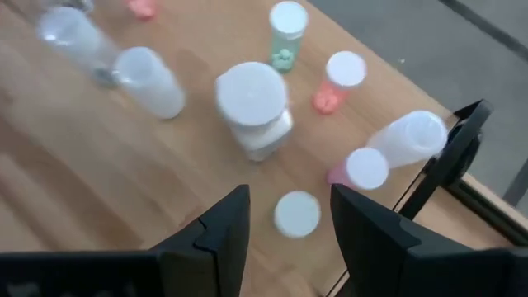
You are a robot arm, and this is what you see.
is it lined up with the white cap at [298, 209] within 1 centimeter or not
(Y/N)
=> N.
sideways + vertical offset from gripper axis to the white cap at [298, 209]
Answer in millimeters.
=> Right: 6 millimeters, down: 34 millimeters.
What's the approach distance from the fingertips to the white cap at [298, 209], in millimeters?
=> About 40 millimeters.
